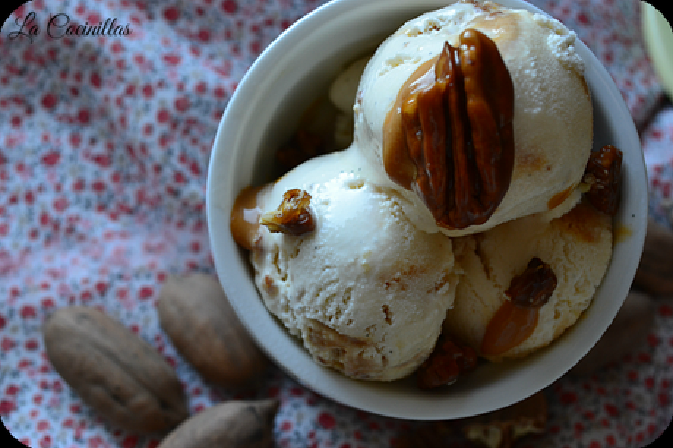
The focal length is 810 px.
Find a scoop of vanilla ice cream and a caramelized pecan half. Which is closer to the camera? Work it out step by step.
Scoop of vanilla ice cream: at (356, 271), depth ~ 15.9 cm
Caramelized pecan half: at (457, 133), depth ~ 13.6 cm
Depths: 13.6 < 15.9
Closer: caramelized pecan half
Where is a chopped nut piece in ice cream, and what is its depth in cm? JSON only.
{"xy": [290, 214], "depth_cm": 16.0}
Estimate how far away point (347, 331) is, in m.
0.164
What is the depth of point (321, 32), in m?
0.175
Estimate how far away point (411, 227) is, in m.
0.160
